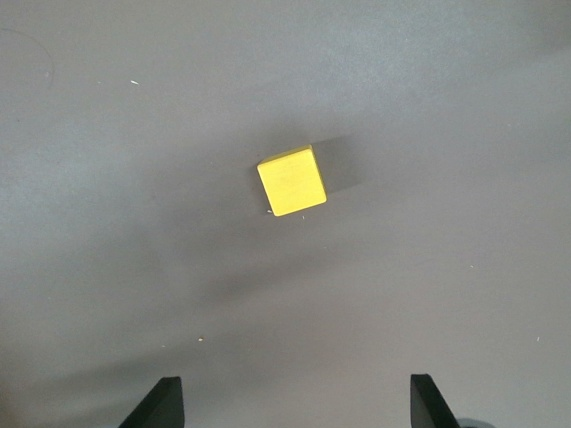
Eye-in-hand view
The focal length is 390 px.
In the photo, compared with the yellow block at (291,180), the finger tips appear lower.
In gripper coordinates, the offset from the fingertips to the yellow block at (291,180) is 1.5 cm to the left, 9.2 cm up and 19.2 cm forward.
